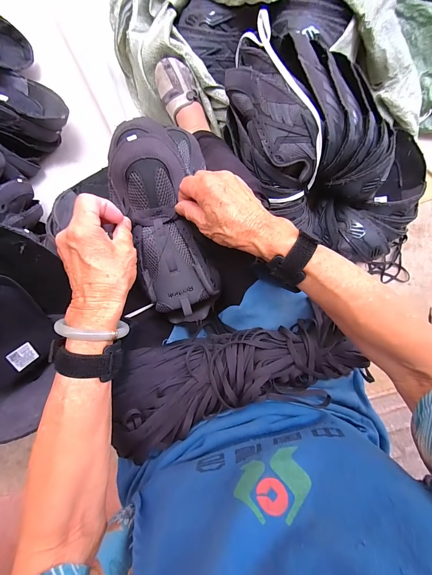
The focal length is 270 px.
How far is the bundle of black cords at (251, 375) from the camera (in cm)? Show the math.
Edges: (111, 441), (368, 360)
Real span: about 35.3 cm
Span in the image = sqrt((368 - 111)^2 + (441 - 360)^2) = 269 px
Distance = focal length * real span / span in the image = 270 * 35.3 / 269 = 35.4 cm
